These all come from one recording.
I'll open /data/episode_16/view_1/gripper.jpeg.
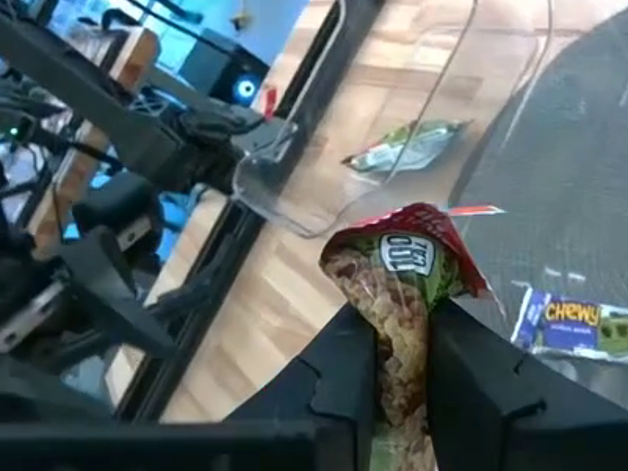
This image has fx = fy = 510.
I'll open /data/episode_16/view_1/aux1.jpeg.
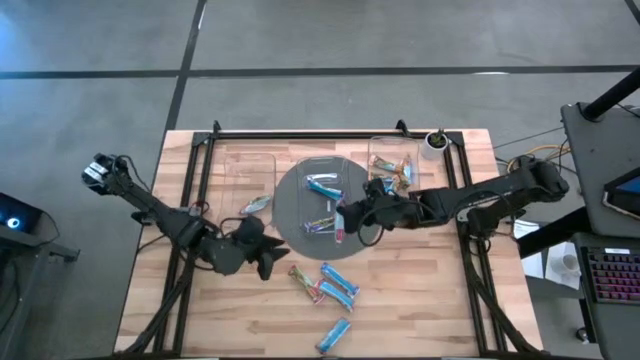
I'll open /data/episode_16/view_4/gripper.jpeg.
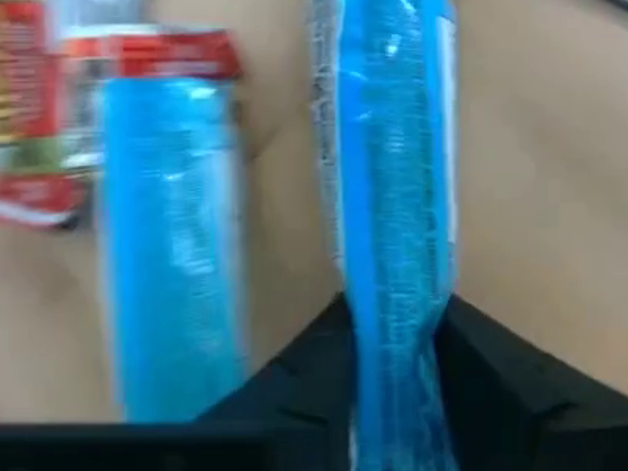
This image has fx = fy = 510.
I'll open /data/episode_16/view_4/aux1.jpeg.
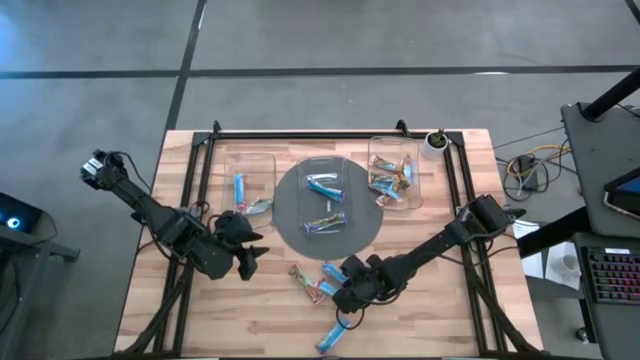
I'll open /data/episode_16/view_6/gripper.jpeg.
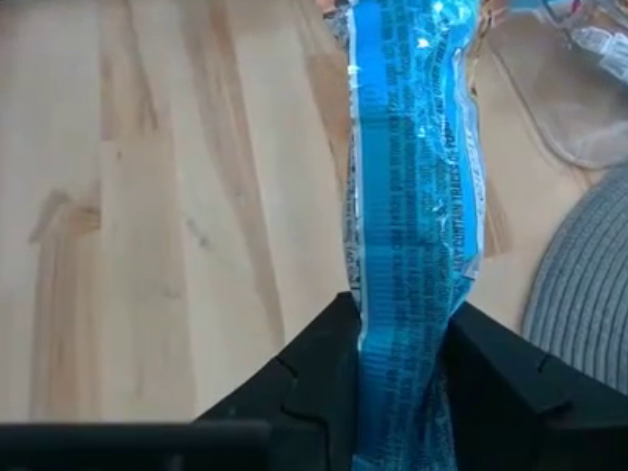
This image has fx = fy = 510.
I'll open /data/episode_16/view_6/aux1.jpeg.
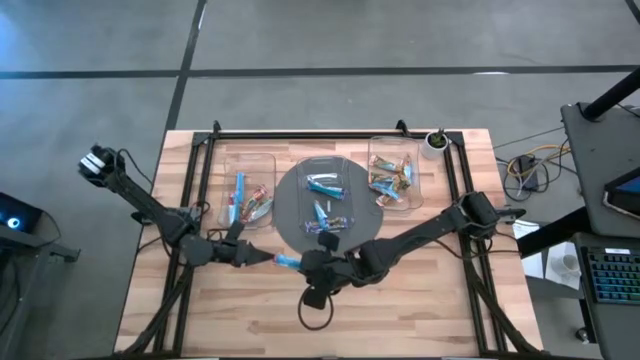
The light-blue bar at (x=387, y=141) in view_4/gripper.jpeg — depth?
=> The light-blue bar at (x=387, y=141) in view_4/gripper.jpeg sits about 8.9 centimeters away.
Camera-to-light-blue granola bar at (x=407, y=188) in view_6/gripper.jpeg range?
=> Its depth is about 8.6 centimeters.
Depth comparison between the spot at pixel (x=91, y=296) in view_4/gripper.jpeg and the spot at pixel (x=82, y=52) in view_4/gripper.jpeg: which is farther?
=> It would be the spot at pixel (x=91, y=296) in view_4/gripper.jpeg.
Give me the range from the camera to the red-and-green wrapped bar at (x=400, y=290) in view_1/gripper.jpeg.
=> Maybe 8.8 centimeters.
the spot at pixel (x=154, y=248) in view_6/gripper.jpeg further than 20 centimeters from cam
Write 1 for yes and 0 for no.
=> 1
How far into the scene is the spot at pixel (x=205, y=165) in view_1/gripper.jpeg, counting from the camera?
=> That's 54.2 centimeters.
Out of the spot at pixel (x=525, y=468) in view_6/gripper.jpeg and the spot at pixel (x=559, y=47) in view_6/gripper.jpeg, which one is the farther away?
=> That would be the spot at pixel (x=559, y=47) in view_6/gripper.jpeg.
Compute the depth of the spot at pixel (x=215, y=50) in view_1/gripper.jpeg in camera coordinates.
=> Estimated at 202.2 centimeters.
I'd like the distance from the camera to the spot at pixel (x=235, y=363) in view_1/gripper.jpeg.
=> Depth: 54.7 centimeters.
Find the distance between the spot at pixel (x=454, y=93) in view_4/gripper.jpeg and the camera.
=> It's roughly 11.3 centimeters from the lens.
